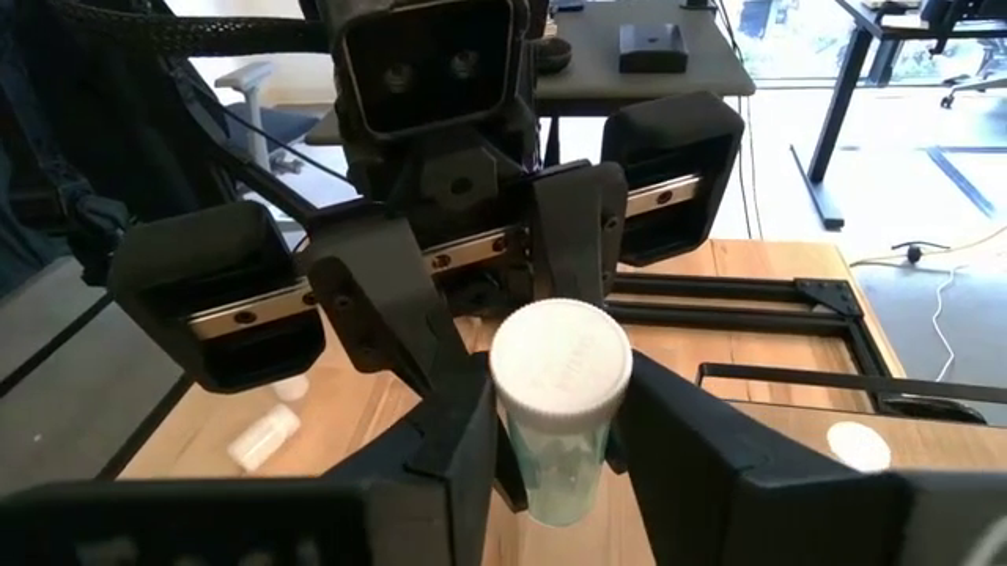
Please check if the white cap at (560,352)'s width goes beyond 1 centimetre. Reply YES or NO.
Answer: YES.
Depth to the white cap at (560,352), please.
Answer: About 9 centimetres.
